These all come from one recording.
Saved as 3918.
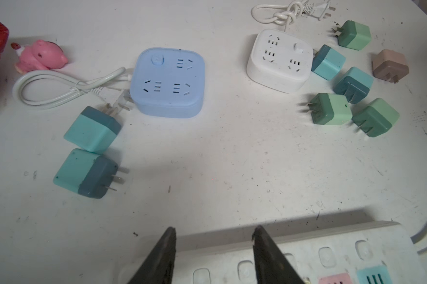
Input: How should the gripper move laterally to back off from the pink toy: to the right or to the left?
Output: right
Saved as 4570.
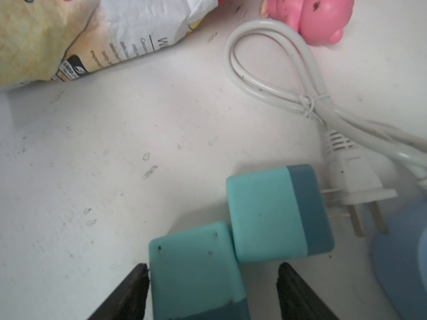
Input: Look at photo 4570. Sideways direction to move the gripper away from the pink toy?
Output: left
